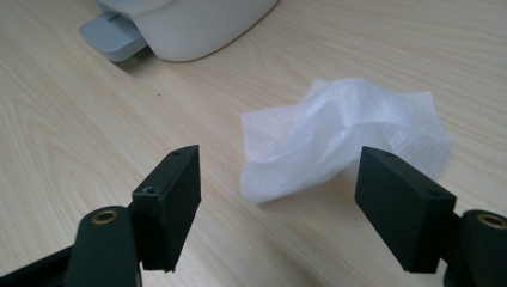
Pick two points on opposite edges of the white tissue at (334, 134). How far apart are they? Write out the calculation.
Real size ≈ 13.0 cm
Edges: (246, 147), (439, 120)
Size in pixels = sqrt((439 - 246)^2 + (147 - 120)^2) = 195 px
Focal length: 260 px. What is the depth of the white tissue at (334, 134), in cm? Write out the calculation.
Depth = focal length * real size / size in pixels = 260 * 13.0 / 195 = 17.3 cm
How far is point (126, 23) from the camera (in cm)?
23.5
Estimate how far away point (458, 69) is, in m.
0.194
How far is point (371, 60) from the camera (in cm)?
21.1
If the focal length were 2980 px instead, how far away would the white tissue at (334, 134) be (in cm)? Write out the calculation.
Depth = focal length * real size / size in pixels = 2980 * 13.0 / 195 = 198.7 cm
